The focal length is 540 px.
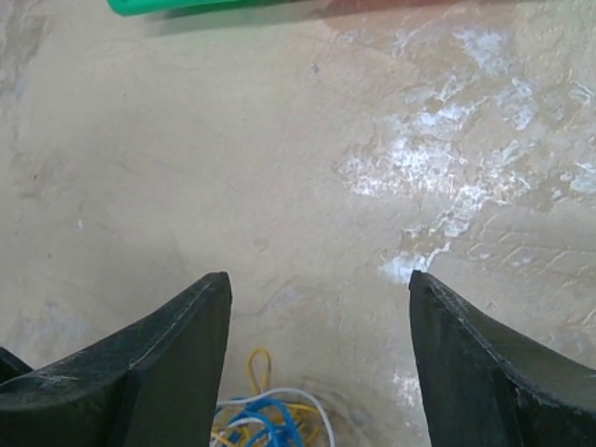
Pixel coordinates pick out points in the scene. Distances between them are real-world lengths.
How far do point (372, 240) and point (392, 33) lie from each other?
0.098 meters

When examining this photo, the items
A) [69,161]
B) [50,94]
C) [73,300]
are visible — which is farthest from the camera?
[50,94]

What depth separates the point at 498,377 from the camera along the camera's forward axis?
0.075 meters

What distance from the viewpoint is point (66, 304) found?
0.392m

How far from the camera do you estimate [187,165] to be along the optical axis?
1.087 ft

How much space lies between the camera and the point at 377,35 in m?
0.259

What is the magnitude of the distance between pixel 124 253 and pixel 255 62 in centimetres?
15.1

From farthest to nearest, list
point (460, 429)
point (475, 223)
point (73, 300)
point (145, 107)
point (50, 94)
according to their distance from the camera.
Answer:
point (50, 94) → point (73, 300) → point (145, 107) → point (475, 223) → point (460, 429)

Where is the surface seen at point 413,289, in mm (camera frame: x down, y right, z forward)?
(17, 30, 140)

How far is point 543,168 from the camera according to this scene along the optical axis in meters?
0.205

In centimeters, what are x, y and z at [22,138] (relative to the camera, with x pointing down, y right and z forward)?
(-7.2, -23.3, 46.5)

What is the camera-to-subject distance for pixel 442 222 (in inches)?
8.95

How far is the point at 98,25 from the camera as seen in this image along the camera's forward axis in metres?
0.415

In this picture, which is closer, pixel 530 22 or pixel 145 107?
pixel 530 22

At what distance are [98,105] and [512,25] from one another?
29.6 centimetres

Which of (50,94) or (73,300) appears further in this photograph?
(50,94)

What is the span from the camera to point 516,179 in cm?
21.0

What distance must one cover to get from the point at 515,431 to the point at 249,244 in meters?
0.233

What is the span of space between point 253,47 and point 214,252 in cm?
11.9

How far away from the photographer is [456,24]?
234mm

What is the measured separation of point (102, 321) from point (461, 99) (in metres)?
0.269

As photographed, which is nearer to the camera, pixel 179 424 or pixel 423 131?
pixel 179 424

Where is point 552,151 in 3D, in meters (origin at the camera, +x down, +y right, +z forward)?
(-0.028, 0.098, 0.203)
